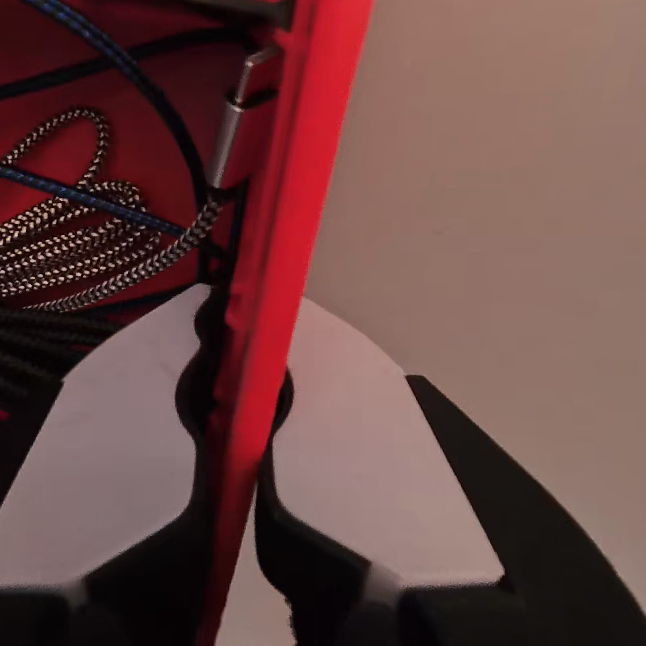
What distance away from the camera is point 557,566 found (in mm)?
71

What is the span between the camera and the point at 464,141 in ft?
0.532

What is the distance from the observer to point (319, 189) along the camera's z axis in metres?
0.071

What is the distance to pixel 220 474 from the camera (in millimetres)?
92

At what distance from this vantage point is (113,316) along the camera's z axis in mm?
159

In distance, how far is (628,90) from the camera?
15.8 centimetres

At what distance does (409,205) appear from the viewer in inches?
6.67

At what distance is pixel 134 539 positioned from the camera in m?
0.065

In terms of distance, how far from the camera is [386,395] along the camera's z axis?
9.5cm
